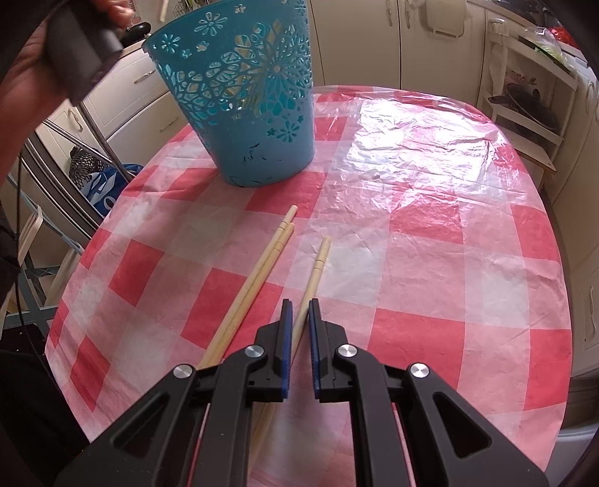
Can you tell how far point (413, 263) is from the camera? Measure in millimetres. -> About 133 mm.
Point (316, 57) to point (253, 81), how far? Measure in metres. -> About 1.066 m, straight-line.
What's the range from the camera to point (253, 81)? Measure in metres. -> About 0.116 m from the camera.
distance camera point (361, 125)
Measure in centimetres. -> 23.0 cm from the camera.
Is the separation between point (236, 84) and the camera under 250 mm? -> yes
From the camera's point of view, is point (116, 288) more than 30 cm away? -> no
